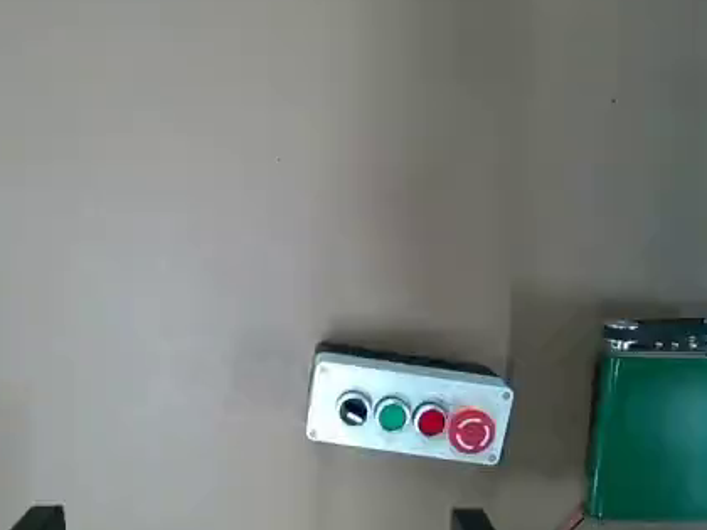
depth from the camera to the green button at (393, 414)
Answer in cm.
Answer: It's about 54.9 cm away.
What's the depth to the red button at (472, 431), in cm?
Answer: Close to 54.3 cm.
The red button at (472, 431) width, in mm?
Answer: Roughly 38 mm.
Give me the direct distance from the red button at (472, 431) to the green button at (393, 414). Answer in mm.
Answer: Approximately 67 mm.
